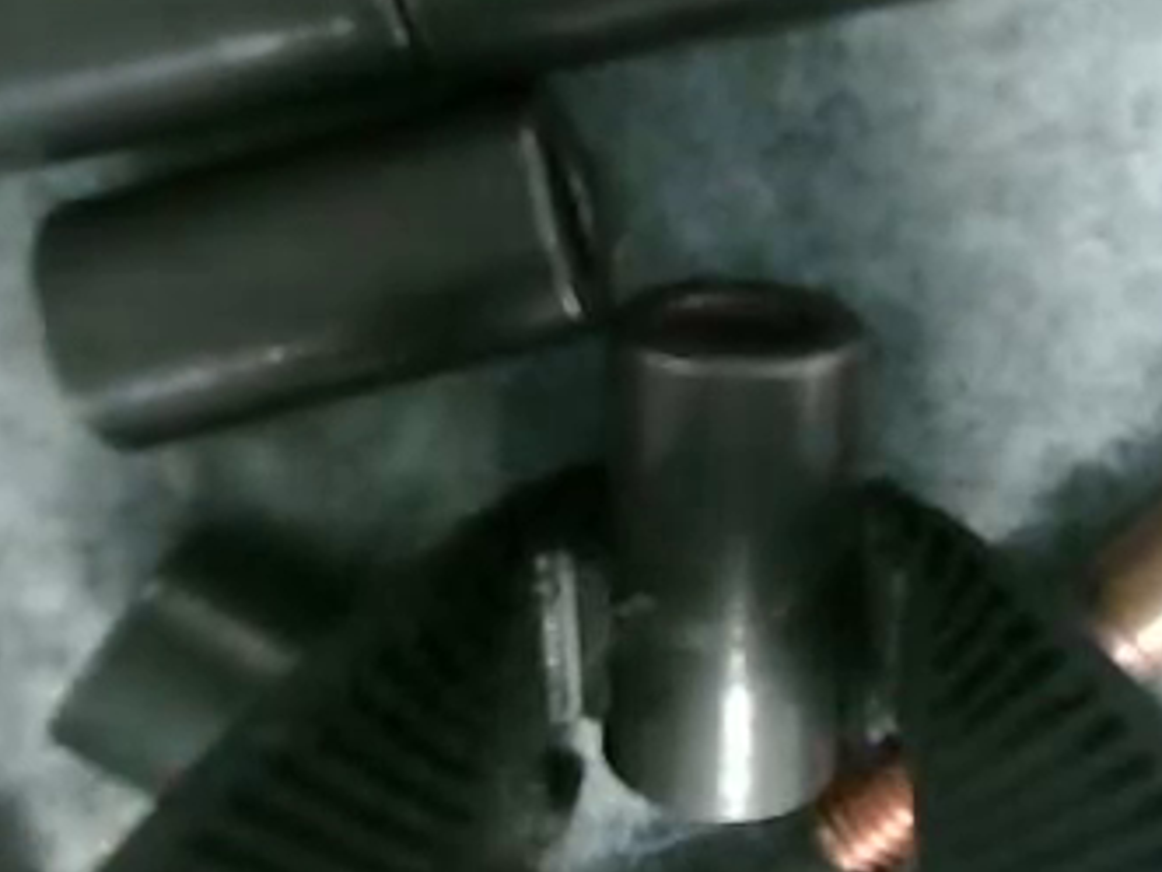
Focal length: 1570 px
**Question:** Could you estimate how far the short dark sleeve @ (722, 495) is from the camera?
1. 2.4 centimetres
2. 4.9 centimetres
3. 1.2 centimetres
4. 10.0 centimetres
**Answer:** 4

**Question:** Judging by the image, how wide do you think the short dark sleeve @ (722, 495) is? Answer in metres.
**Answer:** 0.017 metres

